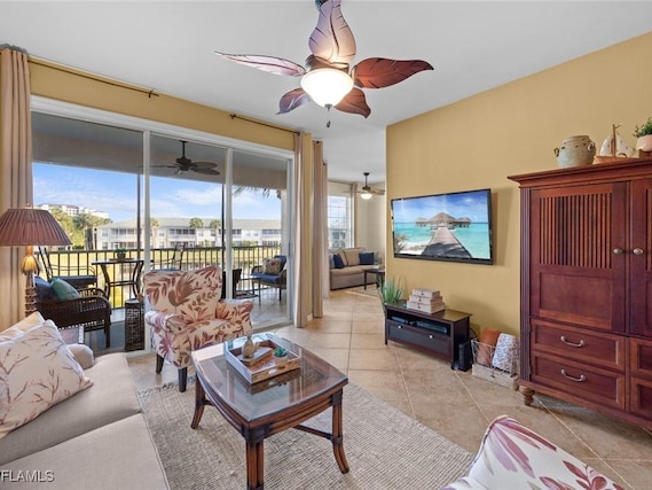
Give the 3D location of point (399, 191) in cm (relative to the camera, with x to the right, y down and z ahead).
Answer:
(95, -69, 379)

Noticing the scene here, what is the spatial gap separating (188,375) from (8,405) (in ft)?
4.88

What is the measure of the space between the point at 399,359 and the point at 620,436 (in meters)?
1.64

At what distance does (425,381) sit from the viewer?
254cm

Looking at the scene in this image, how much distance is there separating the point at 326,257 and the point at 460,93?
3866 mm

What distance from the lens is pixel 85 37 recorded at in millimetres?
2287

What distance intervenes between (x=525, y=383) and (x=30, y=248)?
3795 millimetres

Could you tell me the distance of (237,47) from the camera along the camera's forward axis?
2355mm

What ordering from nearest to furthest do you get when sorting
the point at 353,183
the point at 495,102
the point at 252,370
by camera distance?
the point at 252,370
the point at 495,102
the point at 353,183

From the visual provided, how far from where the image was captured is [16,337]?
4.82ft

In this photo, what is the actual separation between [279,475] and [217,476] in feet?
1.03

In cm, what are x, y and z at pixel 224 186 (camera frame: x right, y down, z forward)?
(-125, -72, 377)

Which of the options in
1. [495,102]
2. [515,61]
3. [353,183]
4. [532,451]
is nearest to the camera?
[532,451]

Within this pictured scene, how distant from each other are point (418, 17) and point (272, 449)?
9.33ft

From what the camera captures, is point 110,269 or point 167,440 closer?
point 167,440

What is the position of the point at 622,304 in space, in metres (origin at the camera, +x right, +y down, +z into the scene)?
(1.79, 0.36, 1.70)

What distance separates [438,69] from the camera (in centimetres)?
253

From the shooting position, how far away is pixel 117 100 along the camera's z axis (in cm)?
296

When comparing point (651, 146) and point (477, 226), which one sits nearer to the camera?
point (651, 146)

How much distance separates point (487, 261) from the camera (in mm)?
2856

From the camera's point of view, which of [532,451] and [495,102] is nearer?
[532,451]

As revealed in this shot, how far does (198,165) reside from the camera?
3615 millimetres

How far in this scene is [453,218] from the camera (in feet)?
10.2
